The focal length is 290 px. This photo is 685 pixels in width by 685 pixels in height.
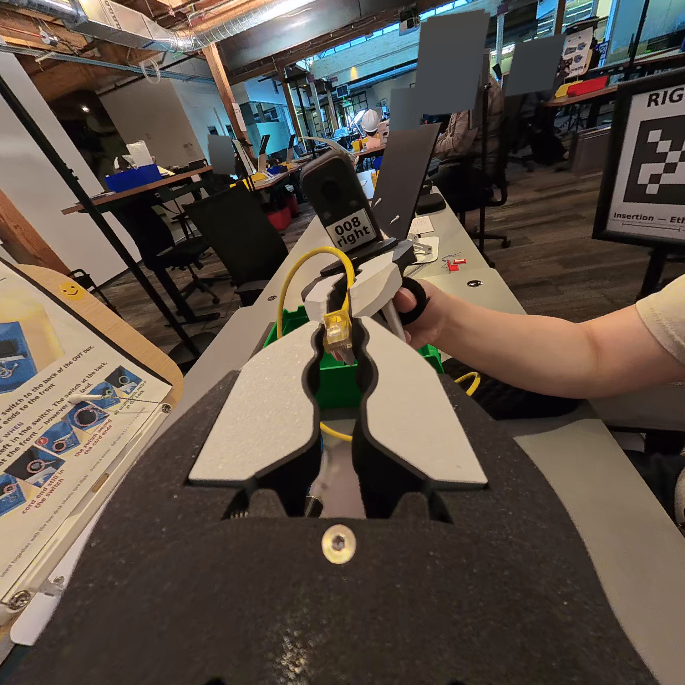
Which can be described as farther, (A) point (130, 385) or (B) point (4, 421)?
(A) point (130, 385)

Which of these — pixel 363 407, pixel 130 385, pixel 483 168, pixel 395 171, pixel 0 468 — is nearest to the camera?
pixel 363 407

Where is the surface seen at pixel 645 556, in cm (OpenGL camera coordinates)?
(27.8, -19.6, -26.4)

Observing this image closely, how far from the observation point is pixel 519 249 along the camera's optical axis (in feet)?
7.431

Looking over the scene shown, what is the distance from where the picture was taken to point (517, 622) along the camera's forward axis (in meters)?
0.041

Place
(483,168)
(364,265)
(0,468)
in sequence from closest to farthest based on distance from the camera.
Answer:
(364,265) < (0,468) < (483,168)

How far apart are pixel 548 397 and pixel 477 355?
137mm

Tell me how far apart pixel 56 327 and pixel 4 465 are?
146 mm

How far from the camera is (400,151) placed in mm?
867

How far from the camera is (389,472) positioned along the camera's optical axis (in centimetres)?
6.8

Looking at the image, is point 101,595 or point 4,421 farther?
point 4,421

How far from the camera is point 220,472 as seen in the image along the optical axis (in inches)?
2.52

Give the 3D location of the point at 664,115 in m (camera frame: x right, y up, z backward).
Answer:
(0.588, 0.415, -0.525)

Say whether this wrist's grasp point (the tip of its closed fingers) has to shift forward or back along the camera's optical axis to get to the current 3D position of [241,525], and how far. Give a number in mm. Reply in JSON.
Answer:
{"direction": "back", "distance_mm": 92}

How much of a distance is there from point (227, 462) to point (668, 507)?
1.982 ft

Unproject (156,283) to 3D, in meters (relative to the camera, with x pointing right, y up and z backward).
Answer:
(-2.764, 0.881, -4.262)

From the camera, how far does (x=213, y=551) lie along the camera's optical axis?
4.8cm

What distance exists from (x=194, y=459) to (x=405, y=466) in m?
0.049

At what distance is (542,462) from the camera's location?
348mm

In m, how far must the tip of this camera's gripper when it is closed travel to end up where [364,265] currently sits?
0.085

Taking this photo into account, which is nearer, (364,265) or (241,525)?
(241,525)

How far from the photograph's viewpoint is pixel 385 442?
0.072m

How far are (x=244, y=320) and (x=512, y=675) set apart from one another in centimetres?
88.1

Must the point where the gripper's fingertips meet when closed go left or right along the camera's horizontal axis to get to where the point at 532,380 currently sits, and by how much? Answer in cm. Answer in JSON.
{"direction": "right", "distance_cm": 24.2}

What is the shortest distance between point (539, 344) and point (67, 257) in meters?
5.854

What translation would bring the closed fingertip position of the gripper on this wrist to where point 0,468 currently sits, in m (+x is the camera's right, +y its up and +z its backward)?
(-0.299, -0.119, -0.109)

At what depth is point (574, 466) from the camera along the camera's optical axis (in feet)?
1.102
